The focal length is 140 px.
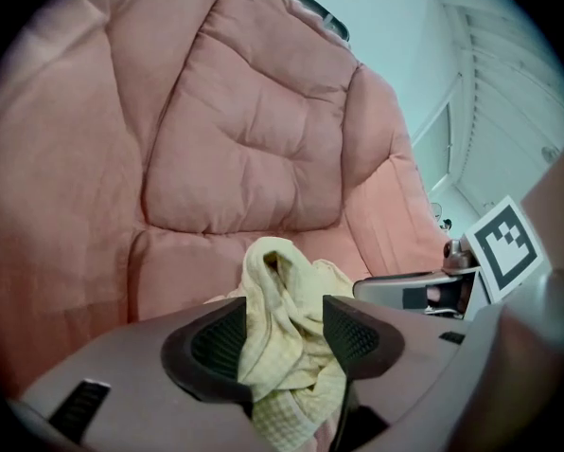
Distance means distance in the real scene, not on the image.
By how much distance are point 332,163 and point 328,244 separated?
17.7cm

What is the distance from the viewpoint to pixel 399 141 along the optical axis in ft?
0.851

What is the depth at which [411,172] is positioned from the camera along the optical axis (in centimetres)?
25.1

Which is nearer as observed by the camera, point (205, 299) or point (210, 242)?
point (205, 299)

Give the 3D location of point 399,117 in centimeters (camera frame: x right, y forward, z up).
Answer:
(31.2, 26.1, 29.4)

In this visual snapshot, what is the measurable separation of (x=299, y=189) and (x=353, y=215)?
0.144m

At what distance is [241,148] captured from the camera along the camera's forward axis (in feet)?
0.645

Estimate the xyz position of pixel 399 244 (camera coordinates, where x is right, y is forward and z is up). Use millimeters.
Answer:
(232, 233, -37)

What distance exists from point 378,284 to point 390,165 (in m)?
0.291

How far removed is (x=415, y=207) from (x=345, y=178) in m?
0.168

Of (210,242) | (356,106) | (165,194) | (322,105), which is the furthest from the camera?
(356,106)

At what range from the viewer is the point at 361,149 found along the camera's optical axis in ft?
0.941

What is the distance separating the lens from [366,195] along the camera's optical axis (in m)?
0.294

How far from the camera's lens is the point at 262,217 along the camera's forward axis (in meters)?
0.237

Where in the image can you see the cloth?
(282, 273)

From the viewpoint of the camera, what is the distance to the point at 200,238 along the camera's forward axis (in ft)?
0.592

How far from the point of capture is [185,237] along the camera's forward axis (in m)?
0.165

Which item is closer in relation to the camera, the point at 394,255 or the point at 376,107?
the point at 394,255
